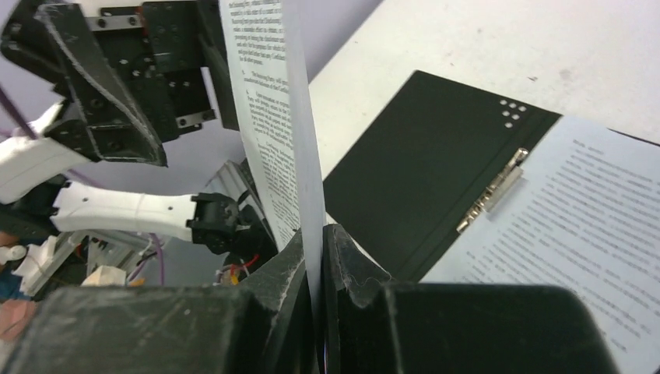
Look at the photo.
**From the camera's point of view, is the surface at x=408, y=100 or the surface at x=422, y=218 farther away?
Options: the surface at x=408, y=100 | the surface at x=422, y=218**
the surface at x=408, y=100

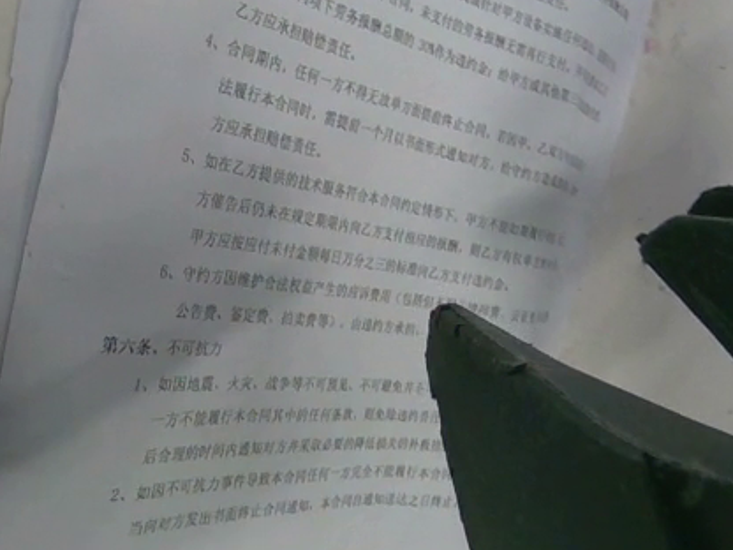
**From the camera's point of view, is the surface at x=575, y=201 or the surface at x=436, y=295 farther away?
Options: the surface at x=436, y=295 | the surface at x=575, y=201**
the surface at x=575, y=201

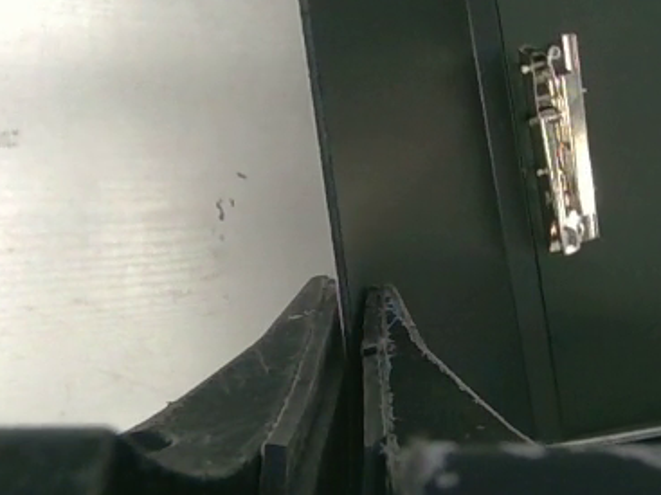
**From the camera's point of view, is the surface at x=609, y=11 or the surface at x=72, y=38 farther away?
Options: the surface at x=609, y=11 | the surface at x=72, y=38**
the surface at x=609, y=11

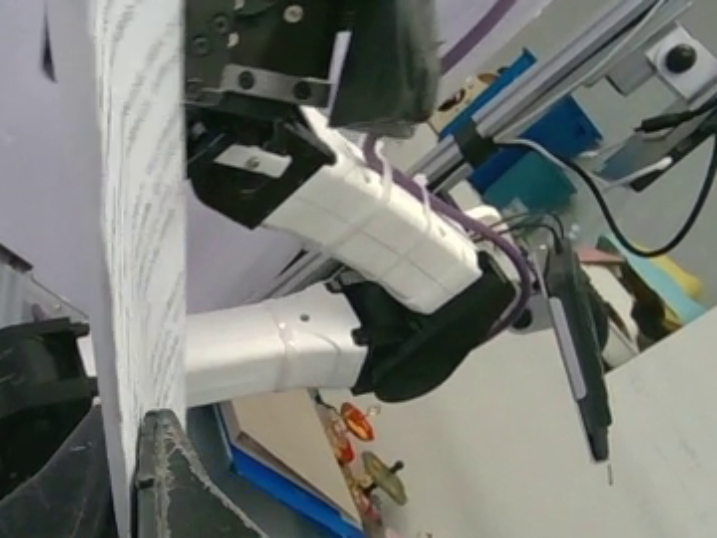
**From the camera's point of view, is the surface at x=588, y=46 or the surface at x=518, y=254 farther away?
Options: the surface at x=518, y=254 | the surface at x=588, y=46**
the surface at x=588, y=46

